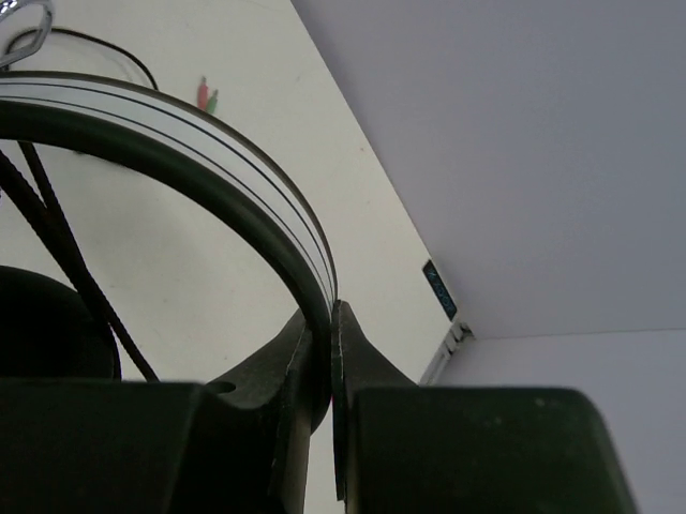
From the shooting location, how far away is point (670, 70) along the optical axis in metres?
0.404

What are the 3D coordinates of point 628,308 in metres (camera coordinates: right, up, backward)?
(0.384, -0.061, -0.558)

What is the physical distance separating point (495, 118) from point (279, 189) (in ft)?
1.582

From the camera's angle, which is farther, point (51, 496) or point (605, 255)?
point (605, 255)

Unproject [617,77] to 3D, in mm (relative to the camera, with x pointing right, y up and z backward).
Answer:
(284, 193, -430)

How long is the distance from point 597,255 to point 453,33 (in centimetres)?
33.7

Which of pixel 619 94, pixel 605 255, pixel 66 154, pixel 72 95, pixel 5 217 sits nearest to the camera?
pixel 72 95

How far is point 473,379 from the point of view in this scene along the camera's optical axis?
0.651 m

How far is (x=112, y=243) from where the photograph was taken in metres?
0.368

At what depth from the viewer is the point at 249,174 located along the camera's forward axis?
10.7 cm

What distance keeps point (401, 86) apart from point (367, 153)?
0.351ft

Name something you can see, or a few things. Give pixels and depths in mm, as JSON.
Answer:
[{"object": "black headband", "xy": [192, 149], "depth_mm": 96}]

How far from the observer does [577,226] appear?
541 mm

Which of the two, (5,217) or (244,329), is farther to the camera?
(244,329)

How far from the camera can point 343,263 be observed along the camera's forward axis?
21.78 inches

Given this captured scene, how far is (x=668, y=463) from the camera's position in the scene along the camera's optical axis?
16.33 inches

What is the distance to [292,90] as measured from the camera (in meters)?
0.547

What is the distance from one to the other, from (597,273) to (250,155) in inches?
23.01
